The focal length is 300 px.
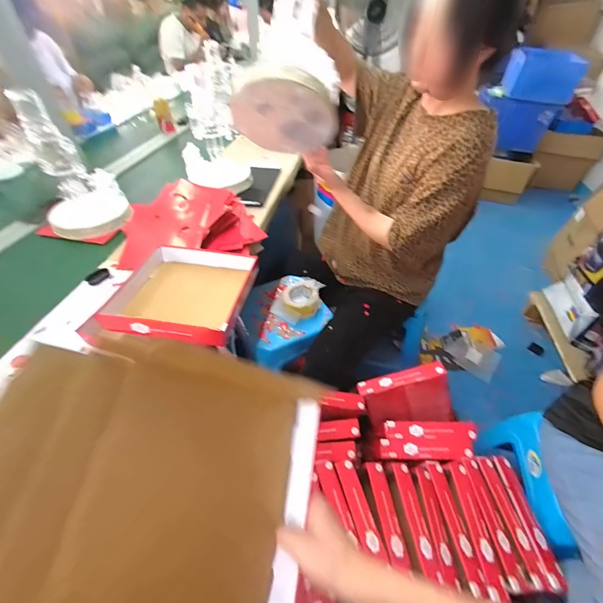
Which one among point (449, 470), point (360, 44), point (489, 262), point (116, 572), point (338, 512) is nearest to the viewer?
point (116, 572)

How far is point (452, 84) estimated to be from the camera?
63.3 cm

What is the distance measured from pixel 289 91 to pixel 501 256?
2521 mm

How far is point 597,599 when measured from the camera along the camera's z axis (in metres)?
0.50

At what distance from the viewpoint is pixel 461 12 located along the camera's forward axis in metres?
0.55

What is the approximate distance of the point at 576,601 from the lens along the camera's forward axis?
1.816ft

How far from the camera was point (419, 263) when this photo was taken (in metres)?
0.86

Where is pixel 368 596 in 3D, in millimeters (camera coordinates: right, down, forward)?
(65, 285, 290)

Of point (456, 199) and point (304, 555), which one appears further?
point (456, 199)

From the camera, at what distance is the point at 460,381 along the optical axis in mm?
1470

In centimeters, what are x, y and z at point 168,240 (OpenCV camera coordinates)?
(-42.1, -19.1, 94.6)

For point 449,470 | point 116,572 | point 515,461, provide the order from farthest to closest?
point 515,461, point 449,470, point 116,572

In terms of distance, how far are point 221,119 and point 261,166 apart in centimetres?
22.3

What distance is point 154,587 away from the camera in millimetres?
293

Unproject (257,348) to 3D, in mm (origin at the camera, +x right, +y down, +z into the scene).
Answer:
(-138, 148, 935)

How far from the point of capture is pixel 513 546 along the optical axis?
62.3 centimetres

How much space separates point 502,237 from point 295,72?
251.8 centimetres

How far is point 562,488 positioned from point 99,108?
2581mm

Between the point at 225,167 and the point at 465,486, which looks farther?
the point at 225,167

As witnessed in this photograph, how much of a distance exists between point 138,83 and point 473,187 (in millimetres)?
2181

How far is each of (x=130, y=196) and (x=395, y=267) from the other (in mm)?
1084

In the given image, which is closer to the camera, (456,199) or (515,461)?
(456,199)

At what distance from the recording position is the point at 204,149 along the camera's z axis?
3.366ft
